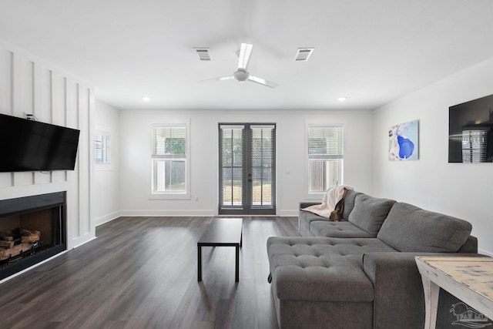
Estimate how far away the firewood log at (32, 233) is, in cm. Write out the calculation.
Opposite edges: (21, 232), (40, 233)
Physical size ≈ 25.7 cm
Size in pixels = √((40 - 21)² + (233 - 232)²) = 19 px
Focal length ≈ 240 px
Distance from the camera = focal length × physical size / size in pixels = 240 × 25.7 / 19 = 324.6 cm
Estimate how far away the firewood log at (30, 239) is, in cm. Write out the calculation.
Opposite edges: (21, 239), (39, 239)
Physical size ≈ 24.4 cm
Size in pixels = 39 - 21 = 18 px
Distance from the camera = focal length × physical size / size in pixels = 240 × 24.4 / 18 = 325.3 cm
